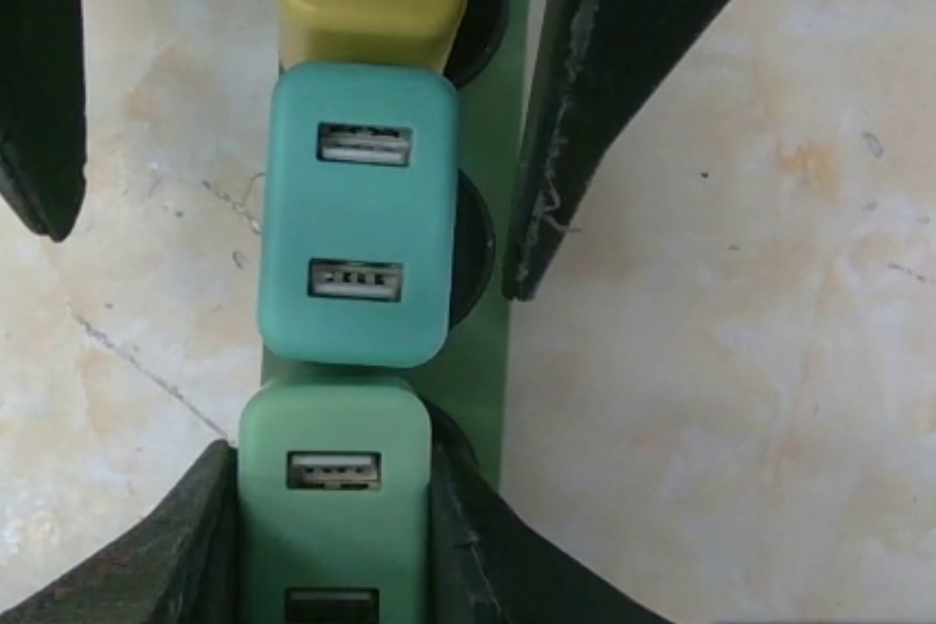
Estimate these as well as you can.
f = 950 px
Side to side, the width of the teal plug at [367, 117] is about 0.025 meters.
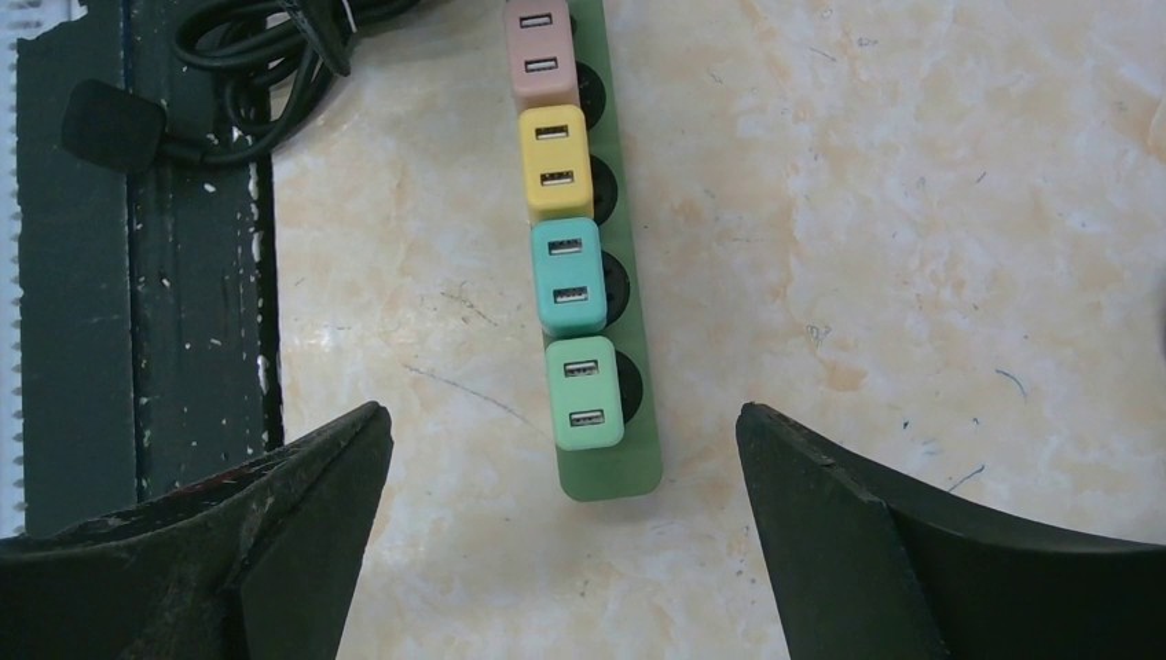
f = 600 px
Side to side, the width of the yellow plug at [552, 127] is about 0.025 meters.
